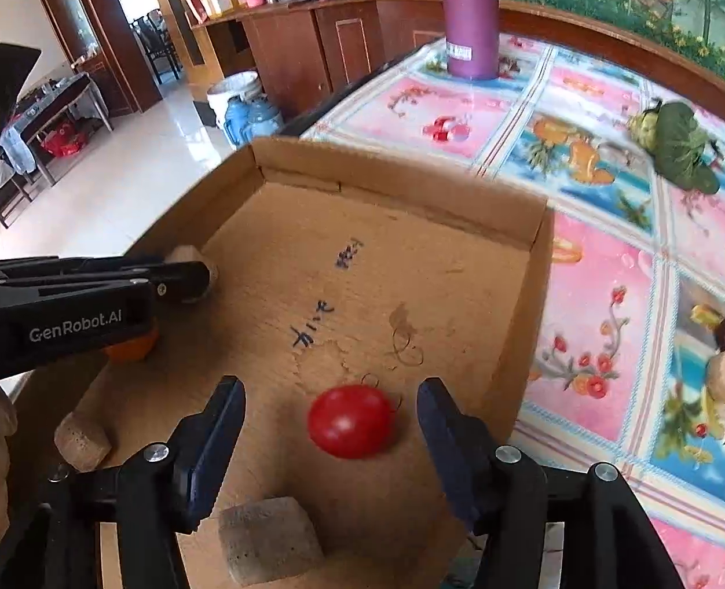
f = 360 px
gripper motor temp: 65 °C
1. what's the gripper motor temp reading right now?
The gripper motor is reading 65 °C.
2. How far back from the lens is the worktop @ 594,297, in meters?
Maybe 0.168 metres.
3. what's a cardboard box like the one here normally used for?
Storing or carrying things
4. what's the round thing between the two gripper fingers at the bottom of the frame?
It looks like a tomato.
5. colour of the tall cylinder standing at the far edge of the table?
Purple
